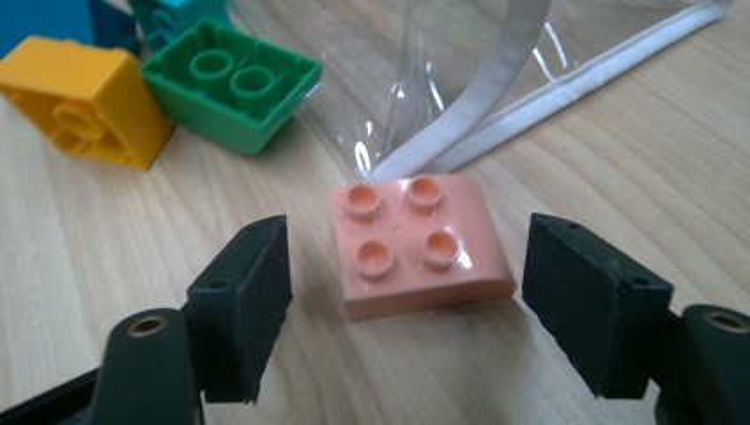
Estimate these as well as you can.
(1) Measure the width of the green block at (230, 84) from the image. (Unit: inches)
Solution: 2 in.
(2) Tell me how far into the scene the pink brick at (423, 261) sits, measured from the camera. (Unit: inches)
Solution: 4 in.
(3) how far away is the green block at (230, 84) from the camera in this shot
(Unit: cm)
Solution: 12 cm.
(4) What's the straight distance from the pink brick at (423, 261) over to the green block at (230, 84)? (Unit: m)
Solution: 0.08 m.
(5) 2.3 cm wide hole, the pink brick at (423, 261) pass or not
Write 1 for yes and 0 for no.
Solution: 0
